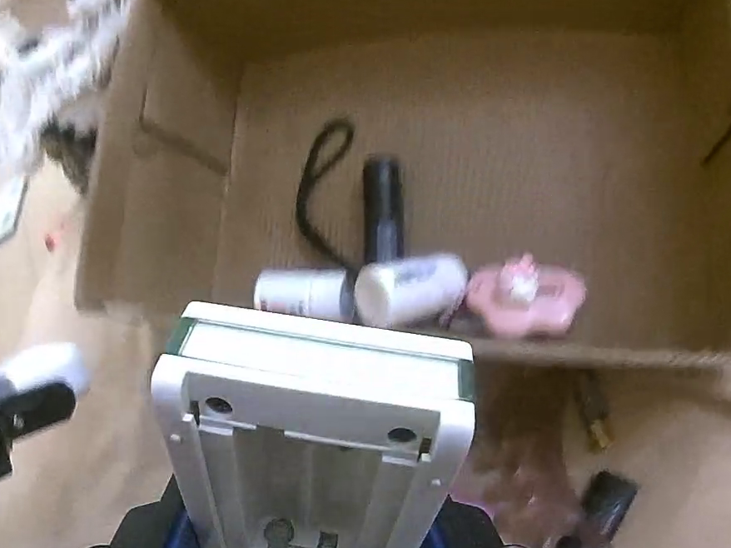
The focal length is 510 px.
- the pink charm at <518, 299> to the white bottle at <402, 291> dist: 5 centimeters
- the white bottle at <402, 291> - width: 3 centimeters
- the white bottle at <402, 291> length: 5 centimeters
